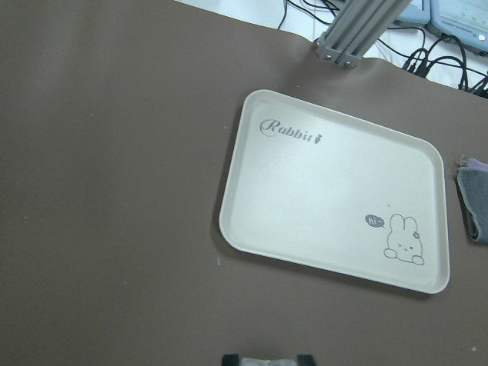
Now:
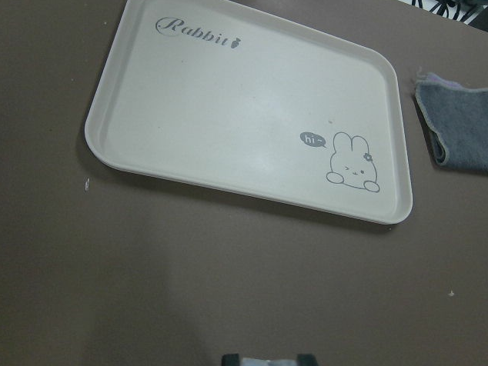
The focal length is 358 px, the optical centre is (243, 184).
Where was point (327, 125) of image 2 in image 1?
[386, 208]
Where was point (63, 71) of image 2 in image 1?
[198, 170]
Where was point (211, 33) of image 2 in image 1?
[299, 131]
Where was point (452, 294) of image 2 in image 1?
[474, 349]
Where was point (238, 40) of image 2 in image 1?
[319, 136]
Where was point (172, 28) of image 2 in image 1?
[271, 129]
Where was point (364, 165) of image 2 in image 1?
[413, 242]
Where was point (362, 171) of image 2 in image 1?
[411, 247]
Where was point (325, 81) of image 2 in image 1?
[385, 169]
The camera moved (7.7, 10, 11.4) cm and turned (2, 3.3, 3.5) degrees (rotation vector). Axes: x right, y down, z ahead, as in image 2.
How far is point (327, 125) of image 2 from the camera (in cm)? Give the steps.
Match in image 1: (386, 208)
Lens distortion: small
With the camera's turn undone = (386, 208) rotated by (-2, -3.3, -3.5) degrees = (364, 212)
Disparity in y = 212 - 125 = 87 px
Pixels from centre = 212 - 184 = 28 px
Depth = (focal length × move down - pixels from centre × move ahead) / disparity = (358 × 10 - 28 × 11.4) / 87 = (3580 - 319.2) / 87 = 3260.8 / 87 = 37.5 cm
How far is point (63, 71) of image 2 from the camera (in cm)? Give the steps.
Match in image 1: (198, 170)
Lens distortion: small
With the camera's turn undone = (198, 170) rotated by (-2, -3.3, -3.5) degrees = (177, 186)
Disparity in y = 186 - 71 = 115 px
Pixels from centre = 186 - 184 = 2 px
Depth = (focal length × move down - pixels from centre × move ahead) / disparity = (358 × 10 - 2 × 11.4) / 115 = (3580 - 22.8) / 115 = 3557.2 / 115 = 30.9 cm
